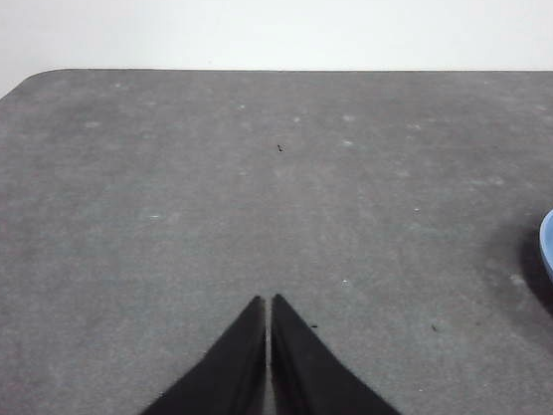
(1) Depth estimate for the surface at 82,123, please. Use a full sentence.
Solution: Along the camera's viewing axis, the surface at 82,123 is 516 mm out.
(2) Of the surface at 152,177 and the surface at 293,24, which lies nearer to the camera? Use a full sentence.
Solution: Of the surface at 152,177 and the surface at 293,24, the camera is closer to the surface at 152,177.
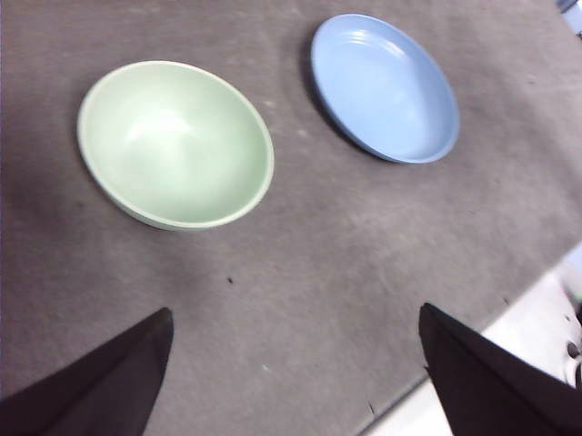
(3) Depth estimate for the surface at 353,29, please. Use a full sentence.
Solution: Along the camera's viewing axis, the surface at 353,29 is 503 mm out.
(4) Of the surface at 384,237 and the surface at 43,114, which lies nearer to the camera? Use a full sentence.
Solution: Of the surface at 384,237 and the surface at 43,114, the camera is closer to the surface at 43,114.
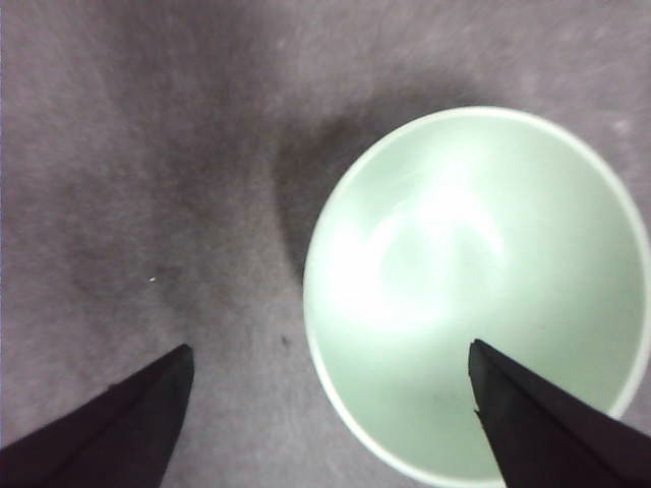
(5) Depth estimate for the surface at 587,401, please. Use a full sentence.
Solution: Along the camera's viewing axis, the surface at 587,401 is 180 mm out.
